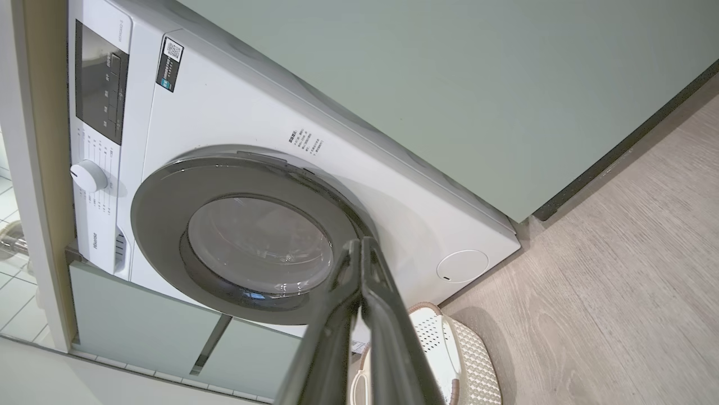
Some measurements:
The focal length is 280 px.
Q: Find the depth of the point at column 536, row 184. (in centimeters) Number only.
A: 46.8
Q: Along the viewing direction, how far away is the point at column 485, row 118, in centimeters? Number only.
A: 39.6
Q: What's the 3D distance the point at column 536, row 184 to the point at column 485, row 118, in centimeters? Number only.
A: 16.9
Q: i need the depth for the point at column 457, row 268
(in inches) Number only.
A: 23.4
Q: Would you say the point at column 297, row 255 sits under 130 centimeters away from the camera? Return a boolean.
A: true
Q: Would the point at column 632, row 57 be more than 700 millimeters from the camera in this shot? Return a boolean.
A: false
